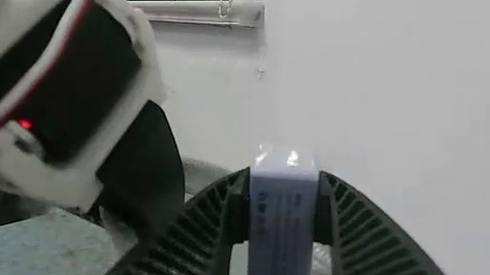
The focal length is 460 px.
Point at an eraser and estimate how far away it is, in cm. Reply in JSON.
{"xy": [283, 251], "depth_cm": 12.2}
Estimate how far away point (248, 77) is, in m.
0.64
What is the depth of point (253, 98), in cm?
64.0
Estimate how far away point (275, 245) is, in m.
0.12
